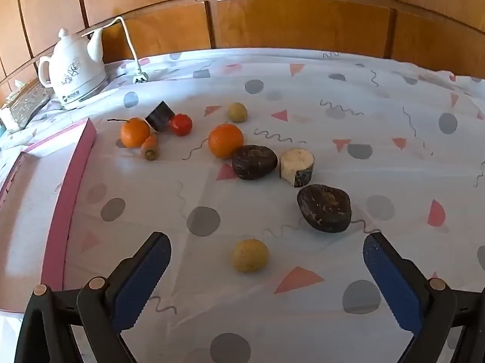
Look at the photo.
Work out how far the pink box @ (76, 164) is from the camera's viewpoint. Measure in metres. 0.228 m
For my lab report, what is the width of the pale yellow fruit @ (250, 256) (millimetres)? 27 mm
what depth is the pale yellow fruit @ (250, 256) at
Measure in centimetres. 15.6 cm
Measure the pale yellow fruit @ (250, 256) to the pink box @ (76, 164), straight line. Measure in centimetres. 24.8 cm
